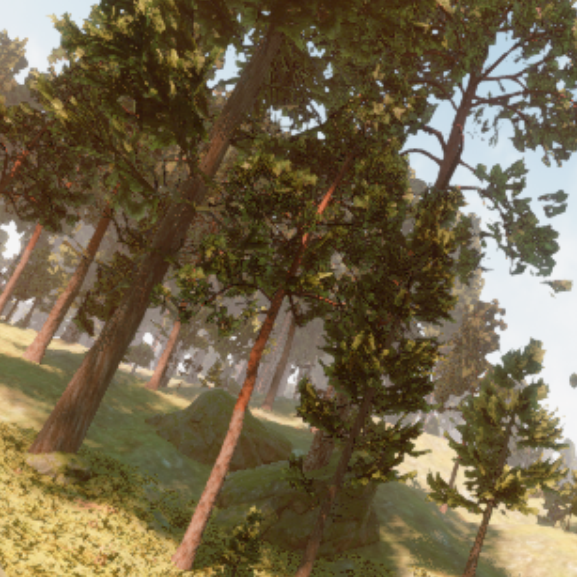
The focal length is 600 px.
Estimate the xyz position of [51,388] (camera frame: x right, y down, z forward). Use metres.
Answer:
(-15.33, 6.93, 44.10)

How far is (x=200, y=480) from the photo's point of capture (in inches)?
1599

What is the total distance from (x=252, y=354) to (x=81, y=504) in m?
9.95

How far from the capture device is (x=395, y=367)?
33.4m

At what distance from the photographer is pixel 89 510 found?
27.8m

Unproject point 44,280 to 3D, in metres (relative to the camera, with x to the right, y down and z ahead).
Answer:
(-25.00, -0.39, 70.98)

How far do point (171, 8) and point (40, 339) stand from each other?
2634 centimetres

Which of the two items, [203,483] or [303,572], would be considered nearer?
[303,572]

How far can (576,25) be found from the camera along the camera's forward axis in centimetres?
3564

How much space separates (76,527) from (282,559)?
40.2ft

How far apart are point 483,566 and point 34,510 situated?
103ft

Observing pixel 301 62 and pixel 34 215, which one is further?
pixel 301 62

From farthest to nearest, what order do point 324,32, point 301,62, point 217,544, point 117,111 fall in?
point 301,62
point 324,32
point 117,111
point 217,544

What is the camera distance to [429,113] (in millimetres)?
47327

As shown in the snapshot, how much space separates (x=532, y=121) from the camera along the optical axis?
46216mm

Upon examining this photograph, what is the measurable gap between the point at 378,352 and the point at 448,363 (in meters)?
34.2

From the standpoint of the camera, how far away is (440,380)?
60.9 m

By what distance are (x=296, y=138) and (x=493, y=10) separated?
16.5m

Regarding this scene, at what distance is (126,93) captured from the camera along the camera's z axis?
34.0 meters

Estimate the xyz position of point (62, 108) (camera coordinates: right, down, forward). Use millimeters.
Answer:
(-12697, -10419, 39933)

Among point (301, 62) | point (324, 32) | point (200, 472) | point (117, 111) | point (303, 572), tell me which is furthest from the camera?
point (301, 62)

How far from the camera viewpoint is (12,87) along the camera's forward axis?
251ft

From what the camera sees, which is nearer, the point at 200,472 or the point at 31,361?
the point at 200,472
